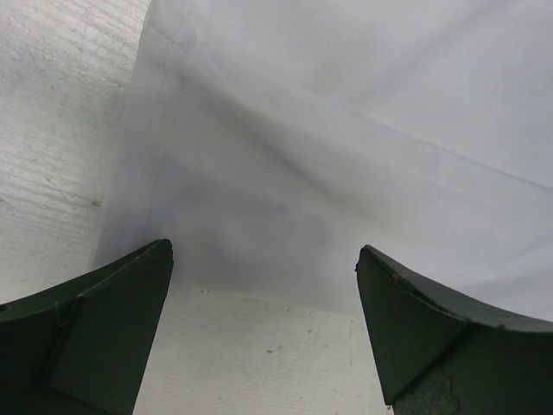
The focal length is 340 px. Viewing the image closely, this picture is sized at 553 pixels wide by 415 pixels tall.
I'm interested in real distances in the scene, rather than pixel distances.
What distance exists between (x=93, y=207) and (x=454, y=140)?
18.8cm

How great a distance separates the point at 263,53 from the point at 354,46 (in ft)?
0.14

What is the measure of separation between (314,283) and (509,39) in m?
0.17

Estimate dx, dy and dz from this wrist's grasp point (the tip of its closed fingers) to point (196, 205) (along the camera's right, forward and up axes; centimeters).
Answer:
(-3.1, 0.8, 2.0)

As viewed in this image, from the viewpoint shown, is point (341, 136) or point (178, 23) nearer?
point (178, 23)

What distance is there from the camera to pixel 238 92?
147 millimetres

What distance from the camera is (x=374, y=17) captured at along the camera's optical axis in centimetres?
15.4

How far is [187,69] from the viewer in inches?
5.43

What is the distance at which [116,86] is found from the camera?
0.13 meters

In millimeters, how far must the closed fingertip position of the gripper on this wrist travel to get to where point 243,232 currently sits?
24

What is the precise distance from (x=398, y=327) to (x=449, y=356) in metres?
0.03

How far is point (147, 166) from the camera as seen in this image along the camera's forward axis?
0.15 metres

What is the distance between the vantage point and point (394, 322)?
0.10 meters

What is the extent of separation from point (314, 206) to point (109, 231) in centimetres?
9.8

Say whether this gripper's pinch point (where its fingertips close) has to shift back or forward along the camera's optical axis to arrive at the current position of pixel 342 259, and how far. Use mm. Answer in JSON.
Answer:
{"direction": "forward", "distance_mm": 44}

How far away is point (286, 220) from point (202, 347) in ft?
0.27

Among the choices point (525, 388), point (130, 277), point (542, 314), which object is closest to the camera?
point (525, 388)

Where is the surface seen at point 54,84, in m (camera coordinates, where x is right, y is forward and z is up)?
(-0.083, 0.126, 0.048)

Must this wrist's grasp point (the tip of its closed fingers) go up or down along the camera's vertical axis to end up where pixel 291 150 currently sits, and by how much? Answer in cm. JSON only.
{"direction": "up", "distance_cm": 4.6}

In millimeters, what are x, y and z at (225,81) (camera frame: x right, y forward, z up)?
(-21, 144, 55)

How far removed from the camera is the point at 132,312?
0.11 meters

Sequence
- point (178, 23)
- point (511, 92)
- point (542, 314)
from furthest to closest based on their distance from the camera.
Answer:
point (542, 314) > point (511, 92) > point (178, 23)

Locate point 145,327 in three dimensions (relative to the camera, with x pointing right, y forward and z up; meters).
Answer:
(-0.046, 0.121, -0.042)

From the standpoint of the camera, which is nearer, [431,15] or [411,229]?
[431,15]

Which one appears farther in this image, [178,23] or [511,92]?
[511,92]

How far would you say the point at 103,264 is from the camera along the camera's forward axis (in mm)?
154

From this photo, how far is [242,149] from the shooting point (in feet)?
0.51
